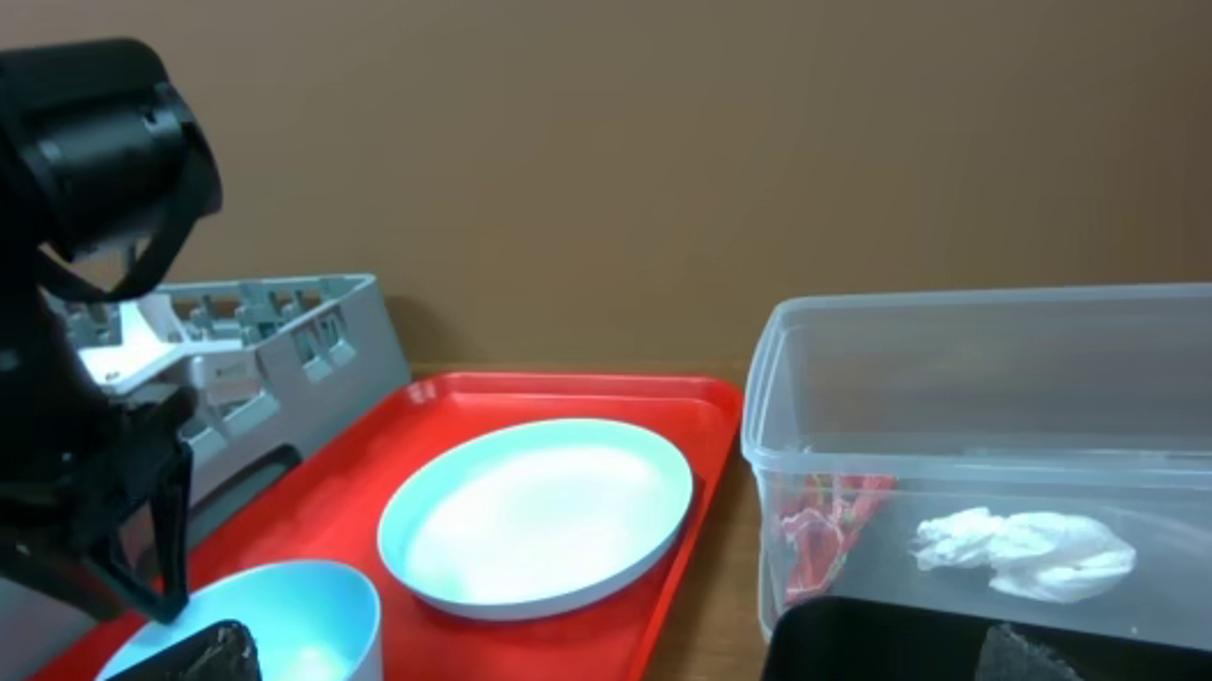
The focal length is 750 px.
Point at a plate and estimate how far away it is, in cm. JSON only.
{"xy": [534, 518], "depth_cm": 45.3}
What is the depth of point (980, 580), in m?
0.336
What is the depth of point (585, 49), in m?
0.541
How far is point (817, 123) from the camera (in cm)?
51.9
